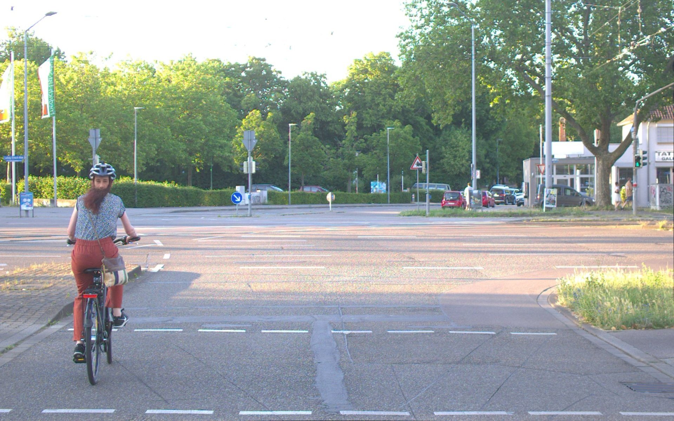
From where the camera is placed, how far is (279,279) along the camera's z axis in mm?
19780

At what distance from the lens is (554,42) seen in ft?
233

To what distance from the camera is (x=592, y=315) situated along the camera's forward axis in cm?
1440

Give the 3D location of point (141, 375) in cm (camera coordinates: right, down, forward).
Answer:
(-162, 141, 1010)

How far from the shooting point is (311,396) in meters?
9.16

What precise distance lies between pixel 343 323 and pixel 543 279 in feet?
24.0

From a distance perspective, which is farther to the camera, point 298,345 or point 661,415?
point 298,345

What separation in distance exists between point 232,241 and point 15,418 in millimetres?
20675

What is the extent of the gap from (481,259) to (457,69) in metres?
39.5

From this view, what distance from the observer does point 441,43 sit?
63598 millimetres

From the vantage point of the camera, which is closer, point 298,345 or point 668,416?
point 668,416

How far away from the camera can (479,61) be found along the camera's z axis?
6286 cm

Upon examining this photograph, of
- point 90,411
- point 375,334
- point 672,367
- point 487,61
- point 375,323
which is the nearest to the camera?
point 90,411

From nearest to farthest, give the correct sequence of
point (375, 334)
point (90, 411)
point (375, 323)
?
point (90, 411)
point (375, 334)
point (375, 323)

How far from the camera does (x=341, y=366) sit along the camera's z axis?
423 inches

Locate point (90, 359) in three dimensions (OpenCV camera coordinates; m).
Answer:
(-1.95, 1.21, 9.58)

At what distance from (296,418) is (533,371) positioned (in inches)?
123

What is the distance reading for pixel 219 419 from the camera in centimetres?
829

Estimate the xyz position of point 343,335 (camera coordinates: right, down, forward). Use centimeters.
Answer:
(10, 138, 1292)

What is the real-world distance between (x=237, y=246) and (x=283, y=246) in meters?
1.09

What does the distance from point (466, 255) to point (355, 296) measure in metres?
8.24

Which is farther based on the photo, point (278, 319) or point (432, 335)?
point (278, 319)

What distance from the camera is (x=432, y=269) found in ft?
72.6
